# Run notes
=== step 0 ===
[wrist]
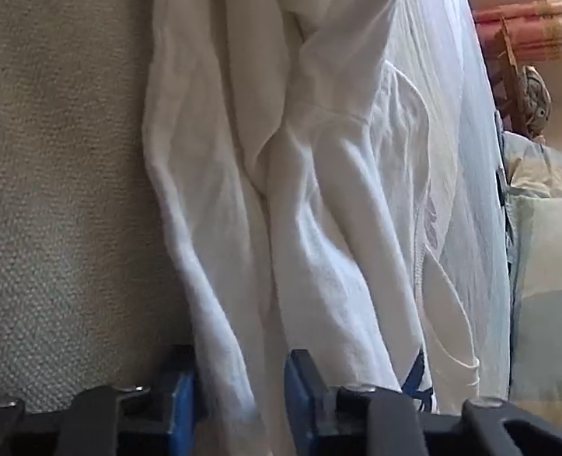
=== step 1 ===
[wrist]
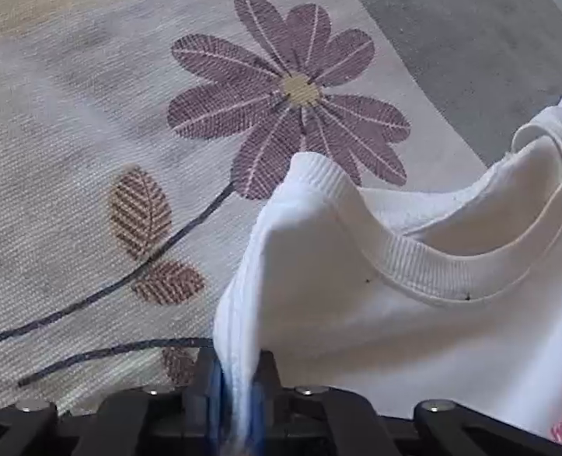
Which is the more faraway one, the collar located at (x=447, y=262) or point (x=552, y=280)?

point (x=552, y=280)

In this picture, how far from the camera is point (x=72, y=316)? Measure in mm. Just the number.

147

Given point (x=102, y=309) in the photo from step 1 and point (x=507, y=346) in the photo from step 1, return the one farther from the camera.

point (x=507, y=346) in the photo from step 1

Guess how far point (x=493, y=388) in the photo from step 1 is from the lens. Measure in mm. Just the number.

201

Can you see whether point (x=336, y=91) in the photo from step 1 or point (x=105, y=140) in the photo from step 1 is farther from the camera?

point (x=336, y=91) in the photo from step 1

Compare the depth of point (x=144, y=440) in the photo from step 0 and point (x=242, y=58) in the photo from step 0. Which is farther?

point (x=242, y=58) in the photo from step 0

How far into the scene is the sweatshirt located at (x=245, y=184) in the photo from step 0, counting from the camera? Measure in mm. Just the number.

162

